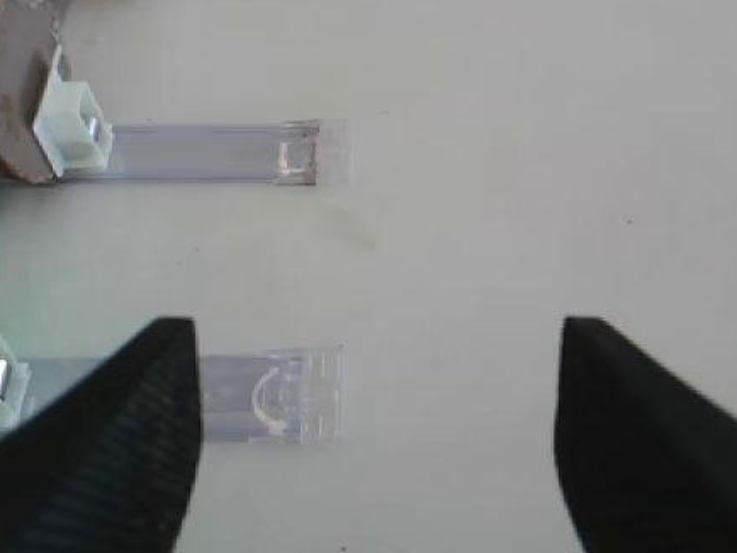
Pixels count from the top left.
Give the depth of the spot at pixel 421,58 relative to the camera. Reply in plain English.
The spot at pixel 421,58 is at a depth of 440 mm.
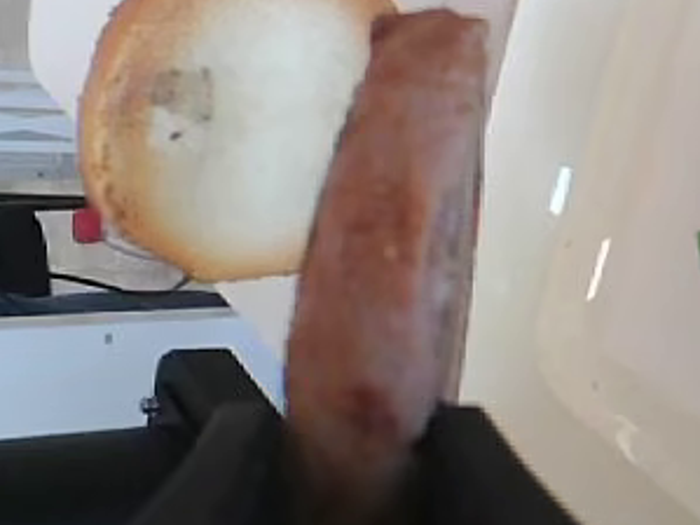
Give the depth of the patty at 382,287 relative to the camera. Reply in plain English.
The patty at 382,287 is at a depth of 110 mm.
